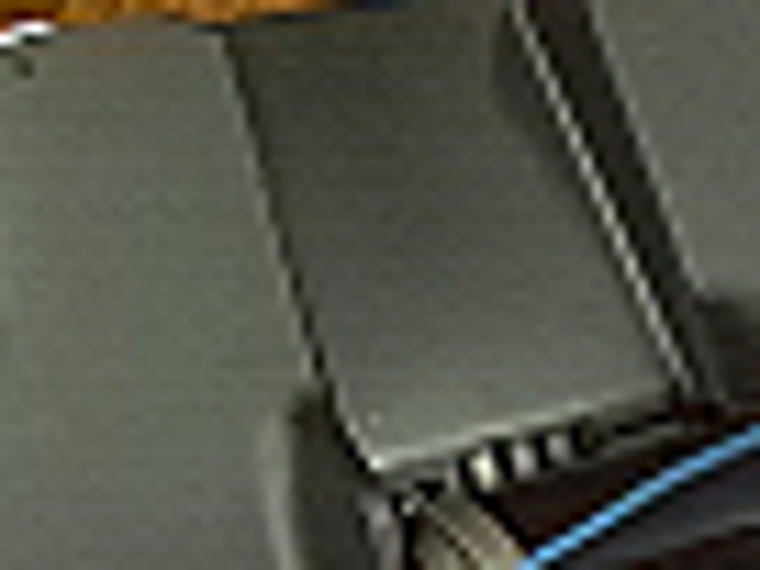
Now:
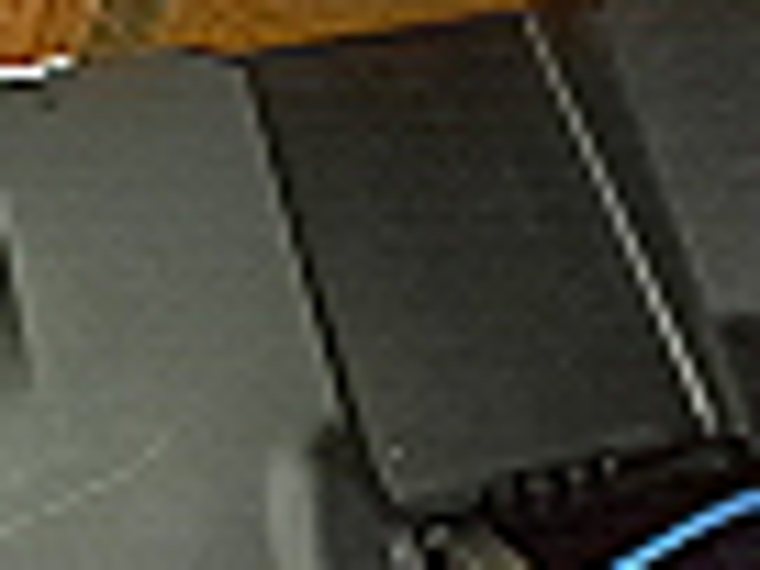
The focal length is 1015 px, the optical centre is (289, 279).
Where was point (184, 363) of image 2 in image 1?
[162, 333]
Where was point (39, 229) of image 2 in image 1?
[14, 199]
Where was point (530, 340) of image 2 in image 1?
[510, 309]
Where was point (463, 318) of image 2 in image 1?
[443, 287]
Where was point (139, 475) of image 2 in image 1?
[118, 445]
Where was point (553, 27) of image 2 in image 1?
out of view
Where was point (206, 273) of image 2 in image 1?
[184, 244]
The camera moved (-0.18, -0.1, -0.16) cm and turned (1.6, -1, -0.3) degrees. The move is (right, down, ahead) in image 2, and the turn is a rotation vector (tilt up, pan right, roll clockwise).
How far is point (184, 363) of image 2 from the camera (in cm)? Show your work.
Match in image 1: (162, 333)
Lens distortion: small
Corrected for the turn = (162, 333) rotated by (-1.6, 1, 0.3) degrees = (179, 361)
Parallax in x = 179 - 184 = -5 px, too small to triangulate
Depth by eye ~ 41.8 cm
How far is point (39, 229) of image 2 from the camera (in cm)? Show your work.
Match in image 1: (14, 199)
Lens distortion: small
Corrected for the turn = (14, 199) rotated by (-1.6, 1, 0.3) degrees = (34, 226)
Parallax in x = 34 - 39 = -5 px, too small to triangulate
Depth by eye ~ 42.0 cm
